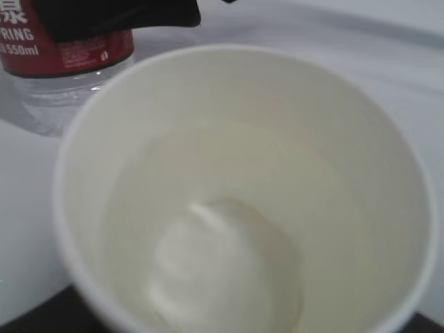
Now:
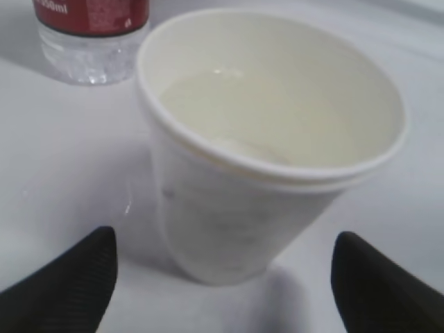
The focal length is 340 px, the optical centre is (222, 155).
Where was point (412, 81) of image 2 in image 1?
[431, 113]
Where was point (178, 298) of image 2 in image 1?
out of view
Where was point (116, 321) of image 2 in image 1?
out of view
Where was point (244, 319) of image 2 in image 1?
out of view
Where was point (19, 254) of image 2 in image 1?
out of view
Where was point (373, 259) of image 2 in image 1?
on the gripper
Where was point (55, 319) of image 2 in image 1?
on the gripper
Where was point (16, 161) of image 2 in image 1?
out of view
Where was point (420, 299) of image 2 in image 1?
on the gripper
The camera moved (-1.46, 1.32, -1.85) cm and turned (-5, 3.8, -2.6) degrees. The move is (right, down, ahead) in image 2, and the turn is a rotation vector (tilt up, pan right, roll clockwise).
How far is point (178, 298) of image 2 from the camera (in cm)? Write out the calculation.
In image 1: out of view, so can't triangulate
Depth ~ 13.0 cm
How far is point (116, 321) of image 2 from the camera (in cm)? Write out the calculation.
In image 1: out of view, so can't triangulate
Depth ~ 12.1 cm
